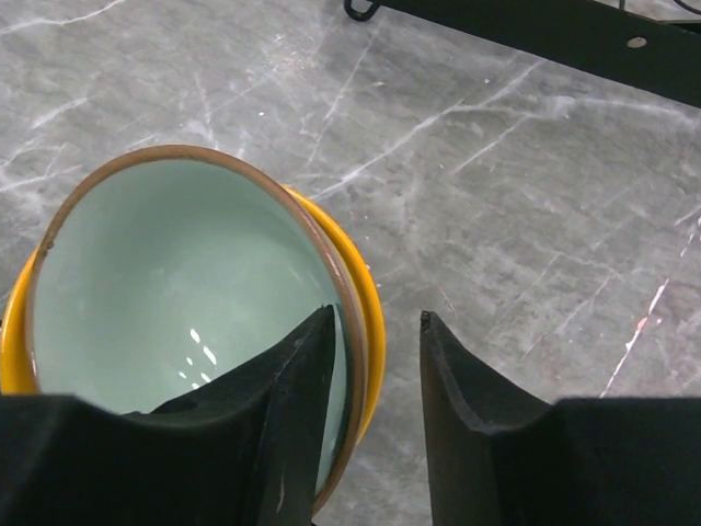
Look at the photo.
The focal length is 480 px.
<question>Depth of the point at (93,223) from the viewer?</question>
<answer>Around 16 cm</answer>
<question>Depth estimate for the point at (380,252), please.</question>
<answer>Around 25 cm</answer>
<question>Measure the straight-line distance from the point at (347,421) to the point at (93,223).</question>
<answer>Around 10 cm</answer>
